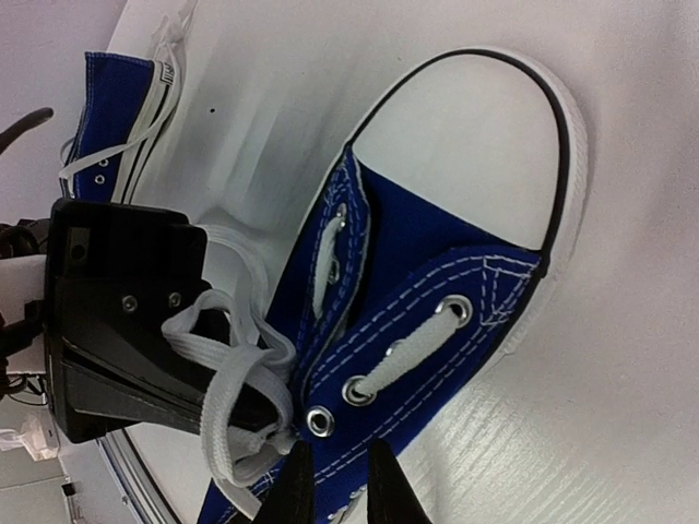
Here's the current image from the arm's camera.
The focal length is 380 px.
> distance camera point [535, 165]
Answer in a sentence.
Point [535, 165] is at a depth of 0.083 metres.
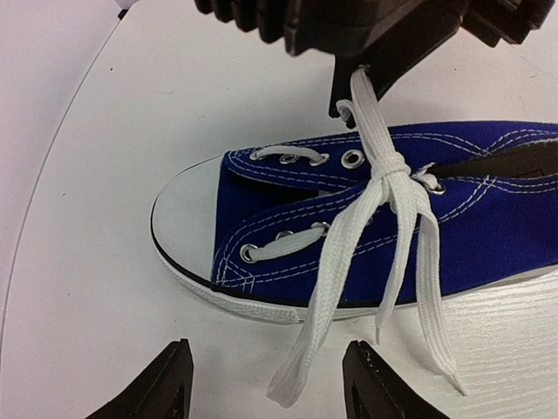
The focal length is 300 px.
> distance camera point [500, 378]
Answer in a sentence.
Point [500, 378] is at a depth of 0.098 metres.
